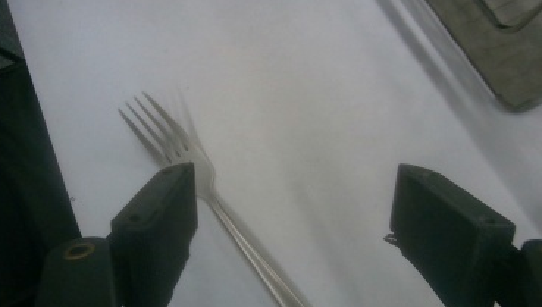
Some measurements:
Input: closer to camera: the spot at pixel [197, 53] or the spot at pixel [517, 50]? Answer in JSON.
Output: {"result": "spot at pixel [517, 50]"}
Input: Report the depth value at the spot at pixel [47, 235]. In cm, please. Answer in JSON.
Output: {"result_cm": 23}
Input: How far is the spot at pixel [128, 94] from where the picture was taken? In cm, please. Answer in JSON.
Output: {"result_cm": 20}
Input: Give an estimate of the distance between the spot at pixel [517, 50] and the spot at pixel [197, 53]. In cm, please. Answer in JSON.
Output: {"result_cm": 17}
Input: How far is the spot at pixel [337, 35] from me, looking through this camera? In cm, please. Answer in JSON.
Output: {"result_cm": 20}
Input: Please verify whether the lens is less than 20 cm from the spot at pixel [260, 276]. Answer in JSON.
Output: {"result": true}
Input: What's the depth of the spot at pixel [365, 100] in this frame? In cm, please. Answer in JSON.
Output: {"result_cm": 19}
